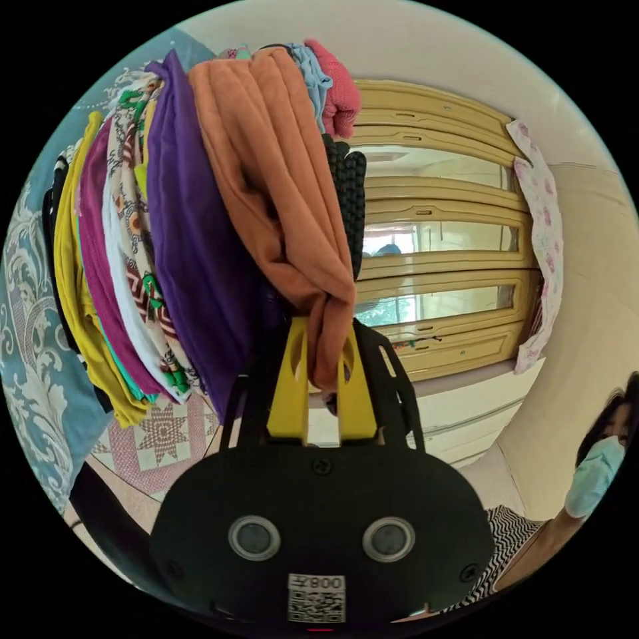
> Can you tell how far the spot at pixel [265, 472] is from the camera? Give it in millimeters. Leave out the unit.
44
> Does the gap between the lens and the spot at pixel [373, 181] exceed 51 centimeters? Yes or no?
yes
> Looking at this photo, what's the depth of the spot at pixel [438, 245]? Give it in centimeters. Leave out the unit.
104.2
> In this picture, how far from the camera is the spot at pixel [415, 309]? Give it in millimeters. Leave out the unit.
1269
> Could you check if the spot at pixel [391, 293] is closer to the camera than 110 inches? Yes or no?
yes
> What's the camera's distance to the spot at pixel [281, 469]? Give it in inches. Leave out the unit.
1.8
